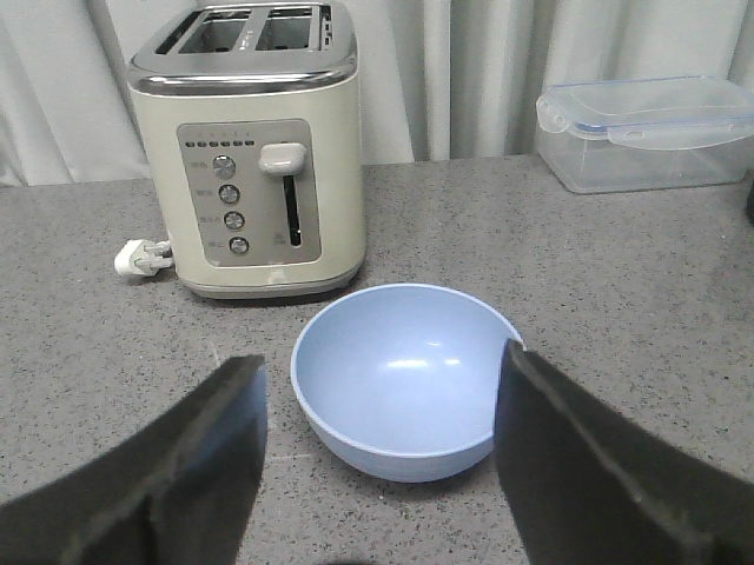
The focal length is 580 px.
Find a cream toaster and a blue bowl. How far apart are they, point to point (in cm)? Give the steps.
Cream toaster: at (244, 88), depth ≈ 35.1 cm
Blue bowl: at (396, 364), depth ≈ 38.3 cm
Gap across the image ≈ 19.7 cm
Depth gap = 38.3 - 35.1 = 3.2 cm
Distance = sqrt(gap across the image^2 + depth gap^2) = sqrt(19.7^2 + 3.2^2) = 20.0 cm
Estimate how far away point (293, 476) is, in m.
0.328
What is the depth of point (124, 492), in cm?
6.9
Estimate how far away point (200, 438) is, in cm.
8.3
